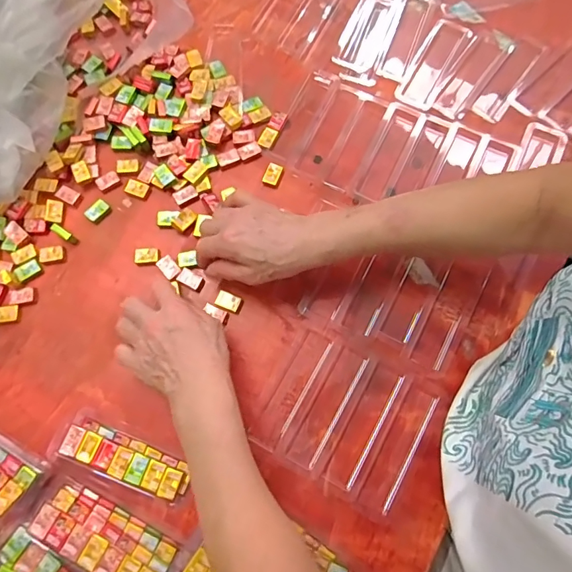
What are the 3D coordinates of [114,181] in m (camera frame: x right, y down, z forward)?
(-0.200, -0.121, 0.506)

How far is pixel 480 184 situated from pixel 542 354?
145mm

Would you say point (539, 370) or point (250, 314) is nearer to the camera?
point (539, 370)

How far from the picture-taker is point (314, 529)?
0.398 m

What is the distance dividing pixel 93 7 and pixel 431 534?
0.657 meters

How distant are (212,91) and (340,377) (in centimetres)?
37.5

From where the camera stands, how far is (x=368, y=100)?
53.0 cm

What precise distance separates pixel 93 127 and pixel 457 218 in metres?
0.422

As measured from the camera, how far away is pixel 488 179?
0.364 metres

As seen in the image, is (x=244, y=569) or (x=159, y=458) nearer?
(x=244, y=569)

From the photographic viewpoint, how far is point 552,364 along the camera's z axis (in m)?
0.303

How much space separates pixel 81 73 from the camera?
1.794 ft

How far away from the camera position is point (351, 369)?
0.442 meters

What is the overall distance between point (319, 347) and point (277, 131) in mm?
260

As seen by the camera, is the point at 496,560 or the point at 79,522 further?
the point at 79,522

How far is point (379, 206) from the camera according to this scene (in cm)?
40.4

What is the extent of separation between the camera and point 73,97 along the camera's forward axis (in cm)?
53.1

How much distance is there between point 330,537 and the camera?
400mm

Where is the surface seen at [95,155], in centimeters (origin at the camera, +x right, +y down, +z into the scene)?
(-22.5, -15.5, 51.5)

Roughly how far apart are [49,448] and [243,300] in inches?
9.17

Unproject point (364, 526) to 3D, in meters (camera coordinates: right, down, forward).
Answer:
(0.072, 0.220, 0.398)

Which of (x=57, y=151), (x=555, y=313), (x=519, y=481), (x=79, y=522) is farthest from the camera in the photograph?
(x=57, y=151)

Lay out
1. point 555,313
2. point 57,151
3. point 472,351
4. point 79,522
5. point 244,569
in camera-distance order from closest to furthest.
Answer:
point 244,569 < point 555,313 < point 79,522 < point 472,351 < point 57,151
